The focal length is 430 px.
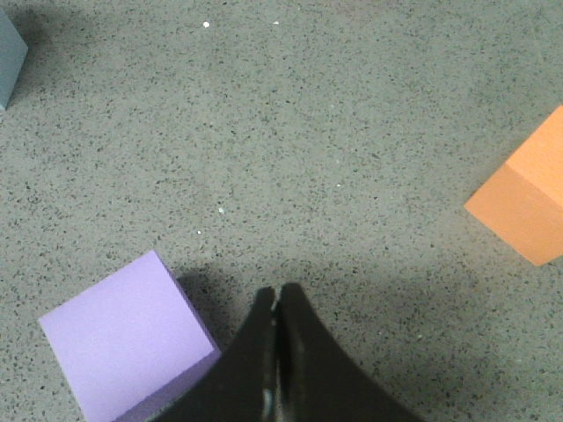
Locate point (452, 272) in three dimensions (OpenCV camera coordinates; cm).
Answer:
(11.3, 4.7, 28.2)

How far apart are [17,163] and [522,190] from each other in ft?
1.075

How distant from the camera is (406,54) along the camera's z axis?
0.356 m

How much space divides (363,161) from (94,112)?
0.202 meters

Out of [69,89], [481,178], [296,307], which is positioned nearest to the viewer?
[296,307]

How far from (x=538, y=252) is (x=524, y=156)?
0.068 meters

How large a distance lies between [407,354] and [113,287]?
0.564 ft

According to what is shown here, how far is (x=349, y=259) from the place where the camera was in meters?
0.284

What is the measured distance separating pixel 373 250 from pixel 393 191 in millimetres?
47

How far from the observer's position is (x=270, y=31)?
362 mm

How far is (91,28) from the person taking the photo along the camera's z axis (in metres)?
0.357

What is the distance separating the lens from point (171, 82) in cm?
33.8

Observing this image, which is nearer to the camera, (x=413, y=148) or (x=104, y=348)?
(x=104, y=348)

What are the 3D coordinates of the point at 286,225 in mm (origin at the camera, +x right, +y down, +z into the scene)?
(5, 17, 292)

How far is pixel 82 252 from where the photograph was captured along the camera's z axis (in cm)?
28.1

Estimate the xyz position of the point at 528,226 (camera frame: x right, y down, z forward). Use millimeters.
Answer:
(152, 16, 266)

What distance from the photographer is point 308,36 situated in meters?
0.361

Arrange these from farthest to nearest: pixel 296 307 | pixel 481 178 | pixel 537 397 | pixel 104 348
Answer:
pixel 481 178, pixel 537 397, pixel 104 348, pixel 296 307

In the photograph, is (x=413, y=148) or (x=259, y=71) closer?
(x=413, y=148)

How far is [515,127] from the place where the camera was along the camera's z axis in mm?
329

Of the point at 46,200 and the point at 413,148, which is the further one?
the point at 413,148

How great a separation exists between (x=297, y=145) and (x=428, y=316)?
0.145m

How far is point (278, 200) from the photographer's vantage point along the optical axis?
0.299m
